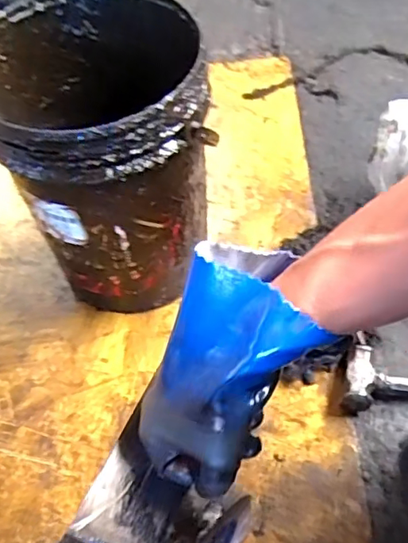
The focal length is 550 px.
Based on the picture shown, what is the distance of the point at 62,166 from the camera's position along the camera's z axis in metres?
0.663

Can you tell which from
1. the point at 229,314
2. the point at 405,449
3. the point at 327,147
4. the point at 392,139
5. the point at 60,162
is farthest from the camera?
the point at 327,147

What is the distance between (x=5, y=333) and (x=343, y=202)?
2.149 ft

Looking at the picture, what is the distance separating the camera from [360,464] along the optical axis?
2.453ft

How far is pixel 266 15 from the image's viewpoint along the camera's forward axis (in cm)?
144.6

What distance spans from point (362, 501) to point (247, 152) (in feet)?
2.332

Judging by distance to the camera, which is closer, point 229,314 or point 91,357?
point 229,314

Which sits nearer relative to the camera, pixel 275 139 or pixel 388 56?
pixel 275 139

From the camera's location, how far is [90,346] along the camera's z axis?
2.966 ft

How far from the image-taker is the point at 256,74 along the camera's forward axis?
4.249 ft

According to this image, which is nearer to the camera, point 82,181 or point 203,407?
point 203,407

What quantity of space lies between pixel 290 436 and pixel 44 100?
0.626m

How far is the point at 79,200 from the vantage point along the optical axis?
2.354 feet

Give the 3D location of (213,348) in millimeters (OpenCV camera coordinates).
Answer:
(6, 50, 350)

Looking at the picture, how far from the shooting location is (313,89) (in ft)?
4.176

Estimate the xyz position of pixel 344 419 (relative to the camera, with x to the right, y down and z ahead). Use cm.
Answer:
(20.9, 22.1, 79.3)

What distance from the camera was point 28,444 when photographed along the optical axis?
2.613 feet

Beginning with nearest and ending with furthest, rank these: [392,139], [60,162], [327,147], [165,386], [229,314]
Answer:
[229,314] < [165,386] < [60,162] < [392,139] < [327,147]

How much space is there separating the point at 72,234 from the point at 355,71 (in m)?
0.822

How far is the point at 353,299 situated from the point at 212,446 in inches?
5.56

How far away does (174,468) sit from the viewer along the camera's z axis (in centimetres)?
39.1

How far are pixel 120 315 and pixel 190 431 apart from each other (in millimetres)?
575

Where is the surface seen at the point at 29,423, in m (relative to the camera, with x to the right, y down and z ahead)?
(-0.268, 0.234, 0.818)
